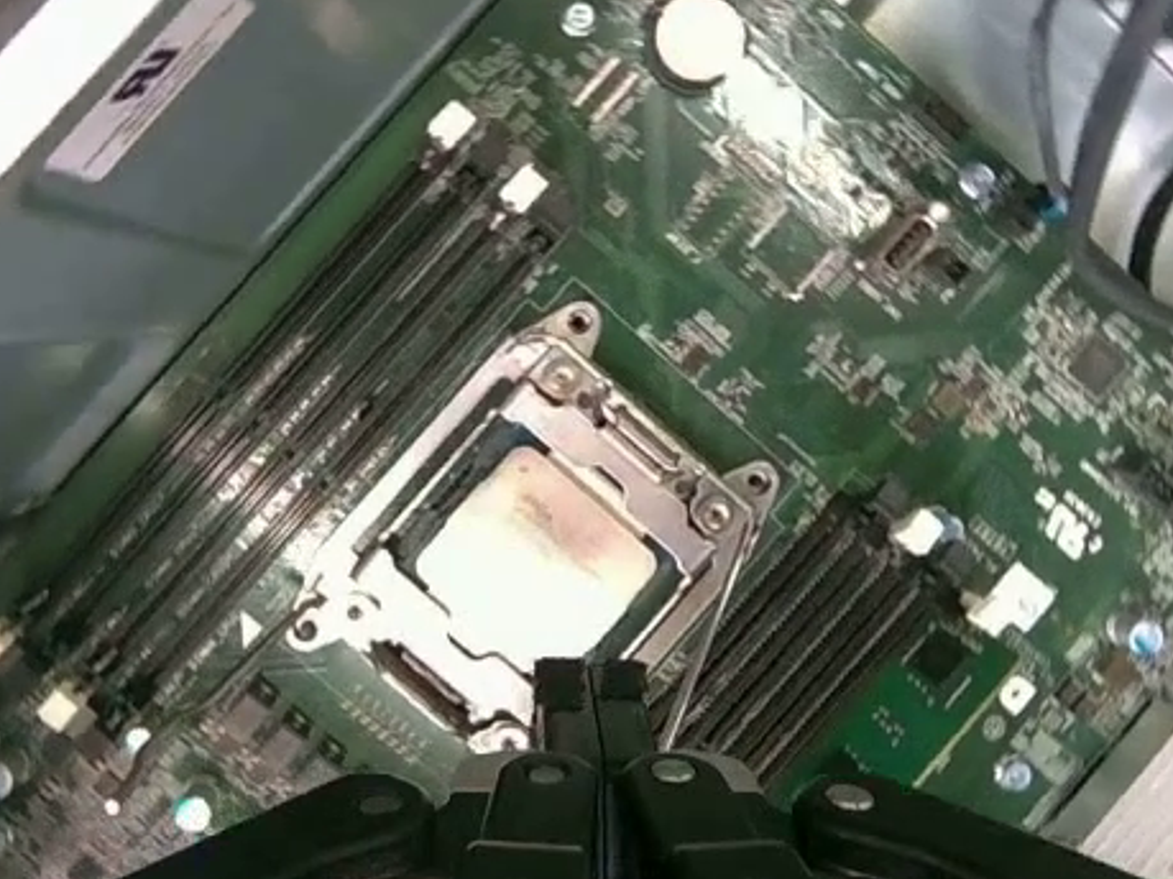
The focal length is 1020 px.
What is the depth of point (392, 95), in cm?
22.4
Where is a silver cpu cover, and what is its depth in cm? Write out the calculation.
Position in the image: (545, 522)
Edges: (411, 694), (650, 418)
Apparent size = sqrt((650 - 411)^2 + (694 - 418)^2) = 365 px
Real size: about 8.2 cm
Depth = focal length * real size / apparent size = 1020 * 8.2 / 365 = 22.9 cm
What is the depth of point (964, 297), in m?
0.238
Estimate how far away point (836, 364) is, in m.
0.236
